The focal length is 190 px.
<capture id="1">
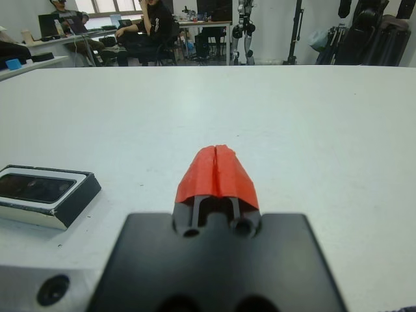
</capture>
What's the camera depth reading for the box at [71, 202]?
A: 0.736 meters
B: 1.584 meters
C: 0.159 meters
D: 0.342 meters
C
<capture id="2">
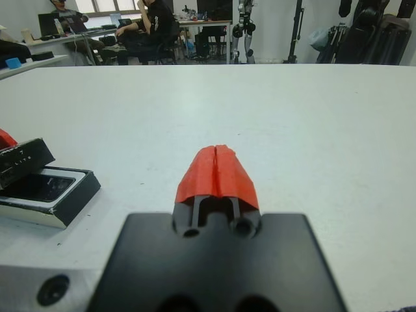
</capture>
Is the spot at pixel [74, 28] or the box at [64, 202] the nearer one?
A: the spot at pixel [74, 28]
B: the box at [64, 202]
B
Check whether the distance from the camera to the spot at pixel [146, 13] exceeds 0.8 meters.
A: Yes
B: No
A
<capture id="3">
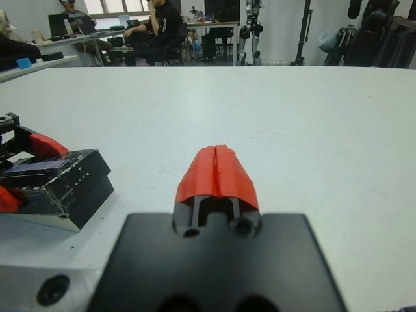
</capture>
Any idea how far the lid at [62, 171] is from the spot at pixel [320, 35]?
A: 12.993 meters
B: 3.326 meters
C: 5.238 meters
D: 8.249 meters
B
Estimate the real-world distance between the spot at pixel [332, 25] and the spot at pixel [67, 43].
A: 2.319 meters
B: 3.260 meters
B
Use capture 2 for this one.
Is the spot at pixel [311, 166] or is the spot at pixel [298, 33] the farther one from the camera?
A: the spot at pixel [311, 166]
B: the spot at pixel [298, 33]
B
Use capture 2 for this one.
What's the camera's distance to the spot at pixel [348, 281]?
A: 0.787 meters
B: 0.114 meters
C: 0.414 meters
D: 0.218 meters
B
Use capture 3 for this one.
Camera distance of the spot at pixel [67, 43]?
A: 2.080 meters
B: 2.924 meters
A
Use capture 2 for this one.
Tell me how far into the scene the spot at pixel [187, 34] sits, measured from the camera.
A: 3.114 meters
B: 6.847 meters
A
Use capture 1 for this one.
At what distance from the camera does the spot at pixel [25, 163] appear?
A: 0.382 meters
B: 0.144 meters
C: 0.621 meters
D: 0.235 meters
D
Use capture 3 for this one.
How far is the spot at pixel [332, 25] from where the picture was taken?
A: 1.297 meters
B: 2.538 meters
B
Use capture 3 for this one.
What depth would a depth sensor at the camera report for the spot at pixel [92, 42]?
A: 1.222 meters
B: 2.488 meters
B
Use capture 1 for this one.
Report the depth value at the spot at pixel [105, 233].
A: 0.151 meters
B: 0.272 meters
A
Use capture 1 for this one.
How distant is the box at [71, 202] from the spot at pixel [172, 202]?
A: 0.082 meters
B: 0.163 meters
A
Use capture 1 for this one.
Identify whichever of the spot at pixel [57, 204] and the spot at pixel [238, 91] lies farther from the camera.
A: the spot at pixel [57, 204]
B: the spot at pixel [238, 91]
B
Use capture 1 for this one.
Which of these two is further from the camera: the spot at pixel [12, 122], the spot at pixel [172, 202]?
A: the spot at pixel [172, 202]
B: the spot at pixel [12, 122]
B
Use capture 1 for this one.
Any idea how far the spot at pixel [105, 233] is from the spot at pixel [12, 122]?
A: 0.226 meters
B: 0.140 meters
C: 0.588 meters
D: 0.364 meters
D
